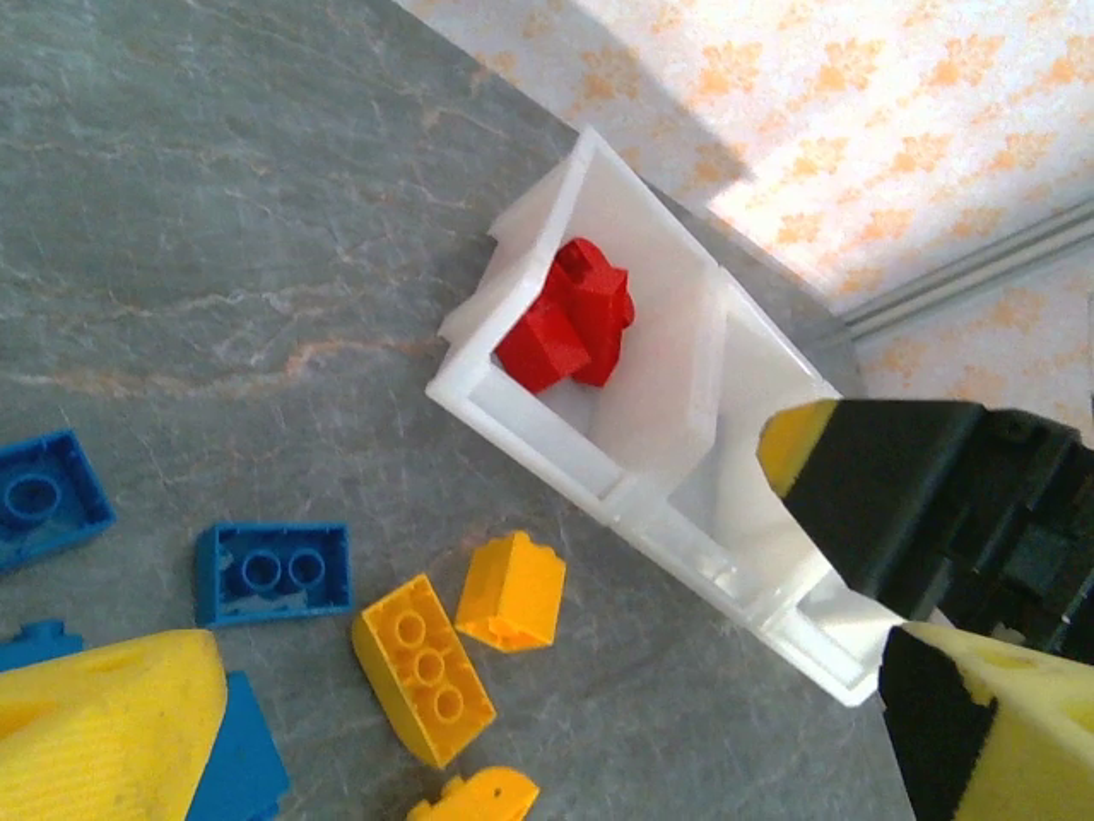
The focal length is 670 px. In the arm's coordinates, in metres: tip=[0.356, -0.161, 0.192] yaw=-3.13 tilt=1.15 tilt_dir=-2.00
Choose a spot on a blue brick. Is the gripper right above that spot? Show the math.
Blue brick: pixel (260, 572)
Going straight down, the gripper lands at: (154, 732)
Error right in the image ≈ 0.017 m
Error up in the image ≈ 0.051 m
Image right, in the arm's axes = (cos(yaw), sin(yaw)) = (cos(-3.13), sin(-3.13)) = (-1.000, -0.012)
Image up, in the arm's axes = (-sin(yaw), cos(yaw)) = (0.012, -1.000)
Move = error right × image right + error up × image up = 0.017 × (-1.000, -0.012) + 0.051 × (0.012, -1.000) = (-0.016, -0.051) m
Target = tip + move = (0.356, -0.161) + (-0.016, -0.051) = (0.340, -0.212) m
Length of the move = √((-0.016)² + (-0.051)²) = 0.053 m
Lined up (within 0.02 m)? 0.053 ≥ 0.02, so no
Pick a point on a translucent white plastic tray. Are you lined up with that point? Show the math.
Translucent white plastic tray: pixel (652, 452)
Going straight down, the gripper lands at: (154, 732)
Error right in the image ≈ 0.181 m
Error up in the image ≈ 0.134 m
Image right, in the arm's axes = (cos(yaw), sin(yaw)) = (cos(-3.13), sin(-3.13)) = (-1.000, -0.012)
Image up, in the arm's axes = (-sin(yaw), cos(yaw)) = (0.012, -1.000)
Move = error right × image right + error up × image up = 0.181 × (-1.000, -0.012) + 0.134 × (0.012, -1.000) = (-0.179, -0.136) m
Target = tip + move = (0.356, -0.161) + (-0.179, -0.136) = (0.177, -0.297) m
Length of the move = √((-0.179)² + (-0.136)²) = 0.225 m
Lined up (within 0.02 m)? 0.225 ≥ 0.02, so no
